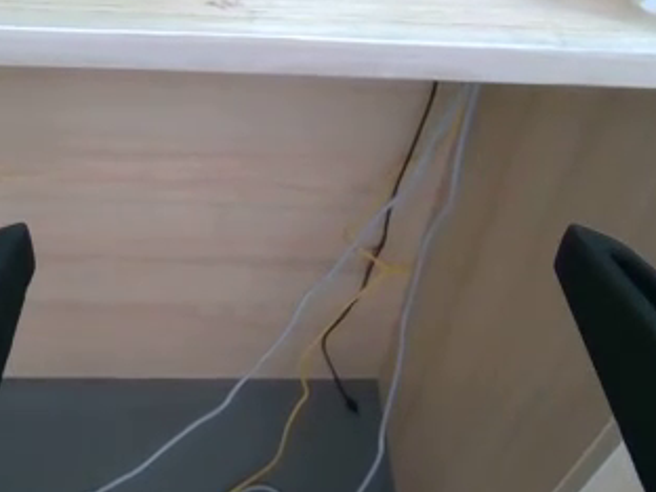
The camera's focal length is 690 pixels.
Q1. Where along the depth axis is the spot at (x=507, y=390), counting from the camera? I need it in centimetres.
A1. Roughly 78.7 cm from the viewpoint.

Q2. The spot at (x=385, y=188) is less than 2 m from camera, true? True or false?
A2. True

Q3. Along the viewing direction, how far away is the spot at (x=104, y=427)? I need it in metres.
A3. 1.166 m.

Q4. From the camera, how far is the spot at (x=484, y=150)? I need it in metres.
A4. Its depth is about 0.853 m.

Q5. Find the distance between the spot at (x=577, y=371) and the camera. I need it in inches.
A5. Its depth is about 25.6 in.

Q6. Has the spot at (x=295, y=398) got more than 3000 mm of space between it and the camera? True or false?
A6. False

